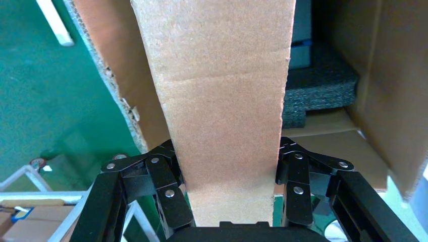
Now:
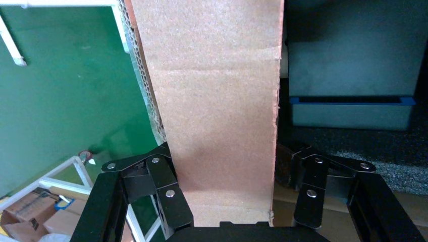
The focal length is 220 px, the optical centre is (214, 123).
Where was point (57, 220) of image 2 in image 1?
[19, 230]
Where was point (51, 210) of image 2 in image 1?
[9, 223]
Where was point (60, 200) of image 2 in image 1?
[17, 212]
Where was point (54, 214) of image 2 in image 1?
[12, 226]
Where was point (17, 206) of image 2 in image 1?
out of view
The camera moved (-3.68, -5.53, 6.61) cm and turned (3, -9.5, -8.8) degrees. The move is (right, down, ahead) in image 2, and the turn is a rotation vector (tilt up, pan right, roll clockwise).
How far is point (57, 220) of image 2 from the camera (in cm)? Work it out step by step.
Match in image 1: (19, 230)
Lens distortion: small
With the camera's turn undone = (19, 230) rotated by (-3, 9.5, 8.8) degrees = (60, 205)
Disparity in y = 205 − 220 = -15 px
Pixels from centre = 205 − 123 = 82 px
Depth = (focal length × move down − pixels from centre × move ahead) / disparity = (220 × (-5.53) − 82 × 6.61) / (-15) = (-1216.6 − 542.02) / (-15) = -1758.62 / (-15) = 117.2 cm
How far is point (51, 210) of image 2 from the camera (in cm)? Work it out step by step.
Match in image 1: (9, 223)
Lens distortion: small
With the camera's turn undone = (9, 223) rotated by (-3, 9.5, 8.8) degrees = (54, 196)
Disparity in y = 196 − 210 = -14 px
Pixels from centre = 196 − 123 = 73 px
Depth = (focal length × move down − pixels from centre × move ahead) / disparity = (220 × (-5.53) − 73 × 6.61) / (-14) = (-1216.6 − 482.53) / (-14) = -1699.13 / (-14) = 121.4 cm
